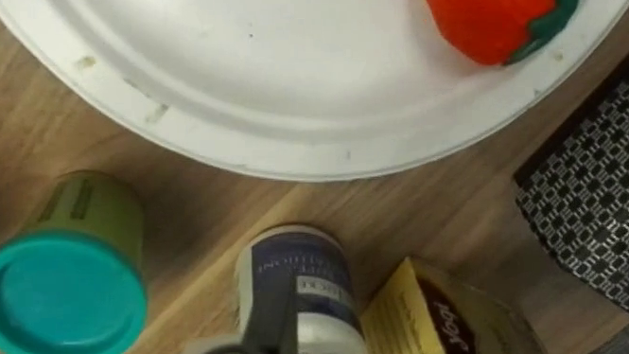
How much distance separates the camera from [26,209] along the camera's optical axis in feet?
0.856

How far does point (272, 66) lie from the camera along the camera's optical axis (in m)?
0.240

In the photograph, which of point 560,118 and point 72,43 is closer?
point 72,43

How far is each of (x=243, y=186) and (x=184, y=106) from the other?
0.143 feet

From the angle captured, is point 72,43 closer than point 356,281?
Yes

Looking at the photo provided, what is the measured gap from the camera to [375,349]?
10.76 inches

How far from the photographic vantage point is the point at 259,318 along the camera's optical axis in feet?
0.428

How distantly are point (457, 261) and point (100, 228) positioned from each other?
147 millimetres

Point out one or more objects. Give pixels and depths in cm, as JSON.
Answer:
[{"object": "teal-lidded tub", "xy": [62, 303], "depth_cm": 21.9}]

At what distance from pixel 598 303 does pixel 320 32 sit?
0.183m

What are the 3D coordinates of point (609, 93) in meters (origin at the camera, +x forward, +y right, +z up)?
(0.243, 0.105, 0.030)

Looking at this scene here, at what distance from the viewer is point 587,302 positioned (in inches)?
12.21

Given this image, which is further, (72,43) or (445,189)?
(445,189)

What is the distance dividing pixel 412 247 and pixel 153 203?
10.5 cm

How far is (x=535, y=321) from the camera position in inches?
12.32

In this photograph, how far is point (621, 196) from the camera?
0.214m

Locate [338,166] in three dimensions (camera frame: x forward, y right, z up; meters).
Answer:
(0.240, 0.008, 0.004)

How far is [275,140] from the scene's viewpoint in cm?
24.0
